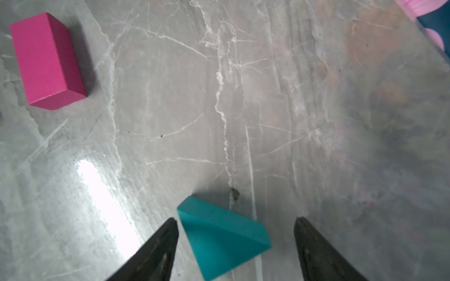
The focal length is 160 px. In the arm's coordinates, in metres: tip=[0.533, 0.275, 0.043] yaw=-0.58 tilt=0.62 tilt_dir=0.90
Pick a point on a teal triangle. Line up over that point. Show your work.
Teal triangle: at (219, 233)
Spot straight below the gripper: (236, 229)
Offset right in the picture ≈ -0.010 m
Offset up in the picture ≈ -0.002 m
Picture right, in the arm's axes = (cos(yaw), sin(yaw)) = (cos(-0.58), sin(-0.58)) = (0.836, -0.548)
Picture up, in the arm's axes = (-sin(yaw), cos(yaw)) = (0.548, 0.836)
Move = offset right · picture right + offset up · picture up = -0.010 · (0.836, -0.548) + (-0.002) · (0.548, 0.836) = (-0.009, 0.004) m
Target = tip + move = (0.533, 0.275) + (-0.009, 0.004) = (0.524, 0.279) m
Length of the move = √((-0.009)² + 0.004²) = 0.010 m
Lined up before the move (within 0.02 m)? 0.010 < 0.02, so yes
